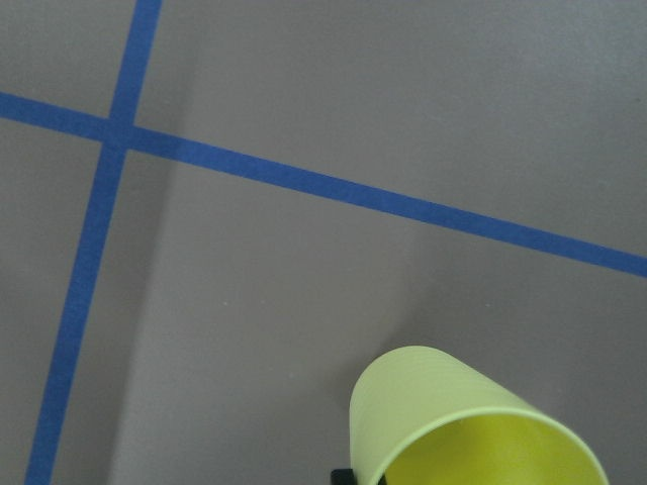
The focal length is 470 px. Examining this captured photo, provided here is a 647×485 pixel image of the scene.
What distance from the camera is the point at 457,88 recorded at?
221mm

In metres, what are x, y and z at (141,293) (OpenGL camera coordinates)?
(-0.078, -0.021, -0.201)

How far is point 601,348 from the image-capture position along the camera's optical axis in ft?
0.795

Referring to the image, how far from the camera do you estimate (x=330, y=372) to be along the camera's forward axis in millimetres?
217

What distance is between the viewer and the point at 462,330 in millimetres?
228

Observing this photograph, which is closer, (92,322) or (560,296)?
(92,322)

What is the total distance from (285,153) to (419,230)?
0.072m

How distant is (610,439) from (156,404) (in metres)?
0.230

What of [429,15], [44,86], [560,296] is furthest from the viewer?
[560,296]

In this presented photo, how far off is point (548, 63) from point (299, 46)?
0.399ft

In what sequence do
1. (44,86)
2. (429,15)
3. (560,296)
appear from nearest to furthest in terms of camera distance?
(44,86) → (429,15) → (560,296)

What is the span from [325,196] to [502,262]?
94 mm

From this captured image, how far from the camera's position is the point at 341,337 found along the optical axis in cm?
21.7

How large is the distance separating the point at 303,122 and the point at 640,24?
0.180 meters

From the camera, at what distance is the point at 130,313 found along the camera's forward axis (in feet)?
0.658

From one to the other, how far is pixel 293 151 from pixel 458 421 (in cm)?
14.3

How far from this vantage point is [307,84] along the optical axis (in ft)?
0.684

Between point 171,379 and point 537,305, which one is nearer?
point 171,379

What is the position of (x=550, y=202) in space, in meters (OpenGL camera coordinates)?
(0.112, 0.021, -0.233)

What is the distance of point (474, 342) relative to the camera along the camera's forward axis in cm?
22.9

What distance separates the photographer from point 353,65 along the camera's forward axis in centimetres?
21.2

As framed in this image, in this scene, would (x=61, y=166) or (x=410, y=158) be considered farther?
(x=410, y=158)

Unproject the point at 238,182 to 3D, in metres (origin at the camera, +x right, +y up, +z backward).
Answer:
(-0.038, 0.028, -0.206)
